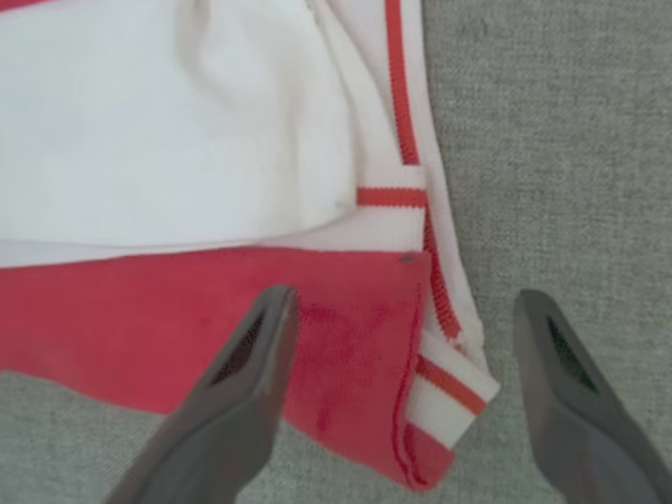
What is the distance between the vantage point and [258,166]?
0.109m

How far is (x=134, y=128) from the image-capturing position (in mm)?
116

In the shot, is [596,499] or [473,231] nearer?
[596,499]

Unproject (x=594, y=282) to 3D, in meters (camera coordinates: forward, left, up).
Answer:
(0.115, -0.052, -0.006)

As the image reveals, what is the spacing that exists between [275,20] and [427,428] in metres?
0.086

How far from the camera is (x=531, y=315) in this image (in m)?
0.098

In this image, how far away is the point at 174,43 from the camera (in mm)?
112

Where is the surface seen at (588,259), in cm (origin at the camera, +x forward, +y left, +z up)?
(11.5, -5.0, -0.2)

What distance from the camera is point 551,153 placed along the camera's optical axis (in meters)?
0.116

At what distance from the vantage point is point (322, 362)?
0.124 m

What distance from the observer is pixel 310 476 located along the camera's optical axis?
13.8 cm

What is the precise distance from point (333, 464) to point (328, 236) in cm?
5.4

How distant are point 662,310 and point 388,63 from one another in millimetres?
73

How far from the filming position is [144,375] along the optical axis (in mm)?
138

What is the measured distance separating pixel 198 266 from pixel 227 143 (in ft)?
0.100

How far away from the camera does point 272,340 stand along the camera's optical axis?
0.309 feet

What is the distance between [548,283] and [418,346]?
1.15 inches

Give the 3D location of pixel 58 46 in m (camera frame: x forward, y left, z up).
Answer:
(0.120, 0.053, 0.040)

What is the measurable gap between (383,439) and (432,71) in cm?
7.6

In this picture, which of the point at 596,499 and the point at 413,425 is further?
the point at 413,425
